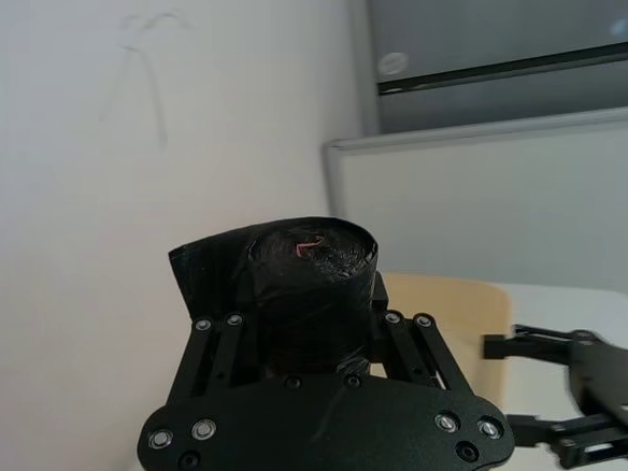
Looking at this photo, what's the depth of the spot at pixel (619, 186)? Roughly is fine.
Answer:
0.71 meters
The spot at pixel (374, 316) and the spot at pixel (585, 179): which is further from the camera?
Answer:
the spot at pixel (585, 179)
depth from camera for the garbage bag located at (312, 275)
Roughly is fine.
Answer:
0.15 meters
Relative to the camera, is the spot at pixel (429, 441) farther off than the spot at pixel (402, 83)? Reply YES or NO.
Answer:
NO
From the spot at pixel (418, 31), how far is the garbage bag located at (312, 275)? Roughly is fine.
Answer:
1.09 meters
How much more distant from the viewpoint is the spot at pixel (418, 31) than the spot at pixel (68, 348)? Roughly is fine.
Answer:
0.72 meters
